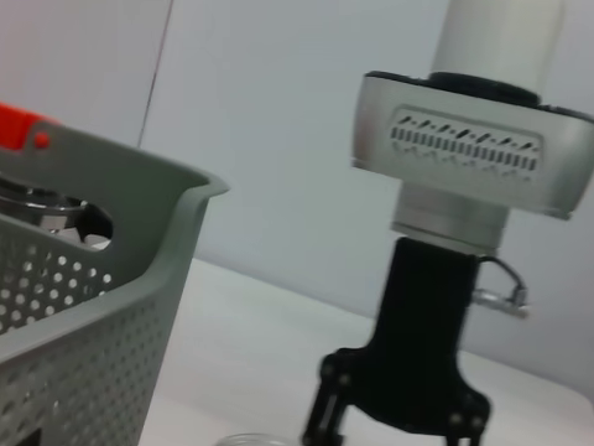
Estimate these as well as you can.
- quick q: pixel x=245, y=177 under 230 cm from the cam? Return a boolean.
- true
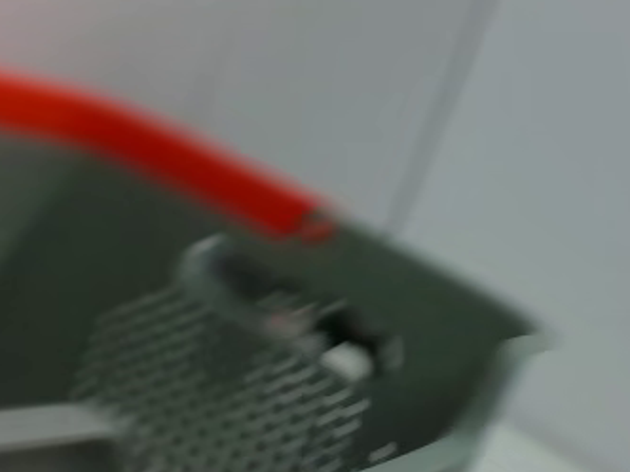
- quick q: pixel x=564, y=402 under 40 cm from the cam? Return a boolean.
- false
